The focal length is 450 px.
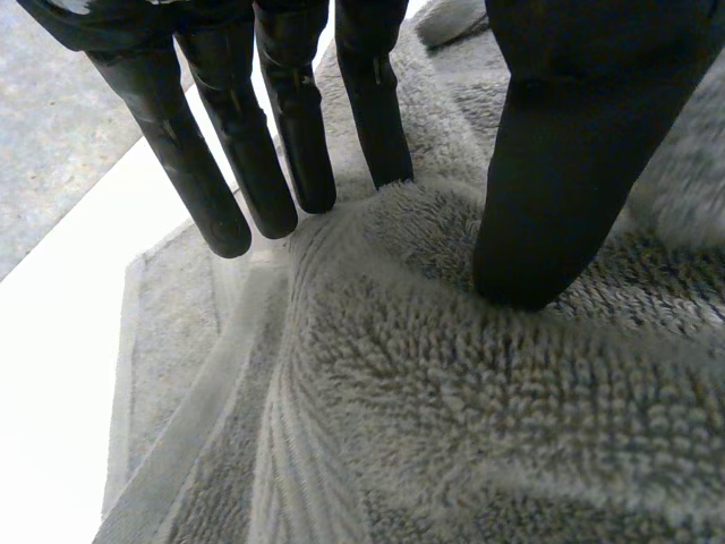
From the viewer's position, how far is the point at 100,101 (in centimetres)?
52.1

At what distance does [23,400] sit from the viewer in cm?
28.1

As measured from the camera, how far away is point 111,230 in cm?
39.3

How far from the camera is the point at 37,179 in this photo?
0.499 meters

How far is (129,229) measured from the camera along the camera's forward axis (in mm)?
372

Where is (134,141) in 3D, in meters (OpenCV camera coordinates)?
(-0.289, -0.170, 0.556)

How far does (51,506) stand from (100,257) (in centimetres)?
21.7

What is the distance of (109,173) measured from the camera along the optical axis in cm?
51.7

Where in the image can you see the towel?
(453, 398)

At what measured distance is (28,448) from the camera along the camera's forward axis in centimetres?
24.2

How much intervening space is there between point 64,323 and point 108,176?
10.02 inches

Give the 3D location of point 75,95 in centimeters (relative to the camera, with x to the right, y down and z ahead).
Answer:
(-33.0, -20.6, 50.4)

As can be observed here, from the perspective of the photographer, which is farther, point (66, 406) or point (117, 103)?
point (117, 103)

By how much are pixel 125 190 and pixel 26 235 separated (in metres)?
0.161

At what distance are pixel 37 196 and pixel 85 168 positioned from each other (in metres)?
0.060

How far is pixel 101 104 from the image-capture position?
1.714 feet

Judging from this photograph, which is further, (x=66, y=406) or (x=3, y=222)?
(x=3, y=222)

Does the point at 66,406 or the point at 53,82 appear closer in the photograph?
the point at 66,406
